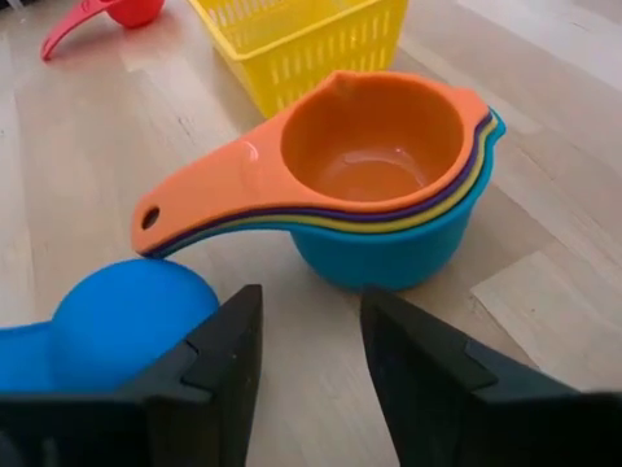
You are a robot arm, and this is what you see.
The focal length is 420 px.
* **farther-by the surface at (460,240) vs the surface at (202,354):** 112 mm
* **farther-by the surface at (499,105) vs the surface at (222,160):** 79 mm
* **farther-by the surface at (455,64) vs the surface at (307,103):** 98 mm
